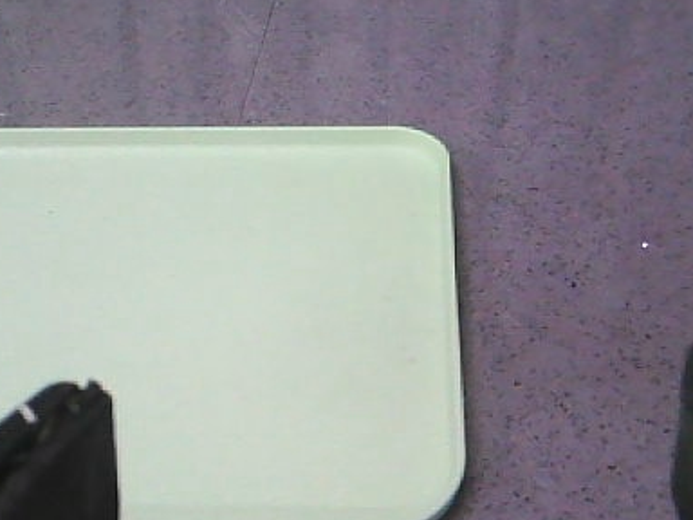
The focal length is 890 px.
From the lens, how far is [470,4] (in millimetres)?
664

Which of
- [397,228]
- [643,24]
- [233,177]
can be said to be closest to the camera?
[397,228]

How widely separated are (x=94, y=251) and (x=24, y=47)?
27.0 cm

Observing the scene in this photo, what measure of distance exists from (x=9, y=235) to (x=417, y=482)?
0.829 ft

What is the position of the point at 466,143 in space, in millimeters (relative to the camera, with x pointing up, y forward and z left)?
(69, 521, -71)

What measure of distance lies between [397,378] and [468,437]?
0.134ft

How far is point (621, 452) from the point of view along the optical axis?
353mm

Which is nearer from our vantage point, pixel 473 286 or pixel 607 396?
pixel 607 396

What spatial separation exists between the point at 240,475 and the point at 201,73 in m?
0.333

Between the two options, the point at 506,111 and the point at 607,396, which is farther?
the point at 506,111

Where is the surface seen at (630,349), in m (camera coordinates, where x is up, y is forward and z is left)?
(-0.039, 0.392, -0.125)

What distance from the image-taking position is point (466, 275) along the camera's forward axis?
43.4 cm

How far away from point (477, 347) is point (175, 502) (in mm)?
143

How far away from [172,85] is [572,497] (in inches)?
15.06

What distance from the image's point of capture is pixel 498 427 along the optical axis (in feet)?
1.198

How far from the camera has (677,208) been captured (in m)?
0.463

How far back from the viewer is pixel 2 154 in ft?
1.729

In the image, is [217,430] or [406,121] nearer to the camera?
[217,430]

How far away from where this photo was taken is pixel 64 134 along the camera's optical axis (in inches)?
20.83

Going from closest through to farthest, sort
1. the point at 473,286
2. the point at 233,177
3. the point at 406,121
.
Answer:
the point at 473,286 < the point at 233,177 < the point at 406,121

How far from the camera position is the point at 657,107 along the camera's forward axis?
53.9 centimetres

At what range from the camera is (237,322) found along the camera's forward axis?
41.4 cm

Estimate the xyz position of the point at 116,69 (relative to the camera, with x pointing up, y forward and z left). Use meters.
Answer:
(0.132, 0.615, 0.159)
